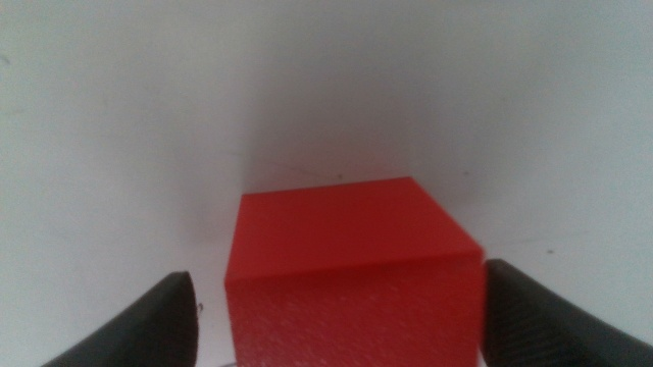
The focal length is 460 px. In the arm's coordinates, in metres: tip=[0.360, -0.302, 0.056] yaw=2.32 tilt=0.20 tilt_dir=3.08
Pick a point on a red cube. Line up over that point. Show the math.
Red cube: at (354, 279)
Where the gripper would land: (346, 296)
Gap right in the image ~ -0.003 m
Gap up in the image ~ 0.018 m
Image right, in the arm's axes = (cos(yaw), sin(yaw)) = (cos(2.32), sin(2.32)) = (-0.681, 0.732)
Image up, in the arm's axes = (-sin(yaw), cos(yaw)) = (-0.732, -0.681)
Move = gap right * image right + gap up * image up = -0.003 * (-0.681, 0.732) + 0.018 * (-0.732, -0.681) = (-0.011, -0.014) m
Target = tip + move = (0.360, -0.302) + (-0.011, -0.014) = (0.349, -0.316) m
Distance to move = sqrt((-0.011)**2 + (-0.014)**2) = 0.018 m
Lined up already (within 0.02 m)? 0.018 < 0.02, so yes
